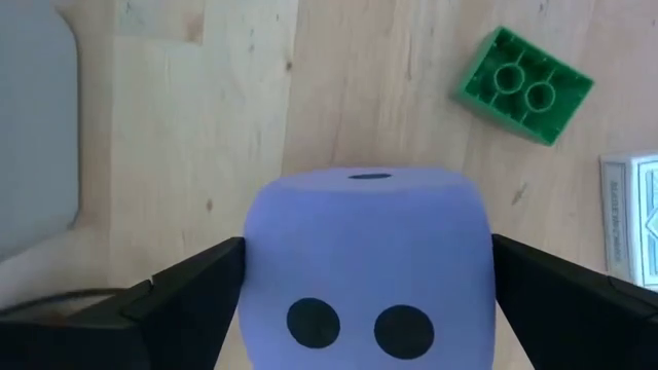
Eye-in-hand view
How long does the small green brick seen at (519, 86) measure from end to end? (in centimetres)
4.8
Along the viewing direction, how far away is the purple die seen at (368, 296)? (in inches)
3.6
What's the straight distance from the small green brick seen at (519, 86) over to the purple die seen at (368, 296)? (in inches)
4.3
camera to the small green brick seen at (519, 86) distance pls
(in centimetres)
13.7
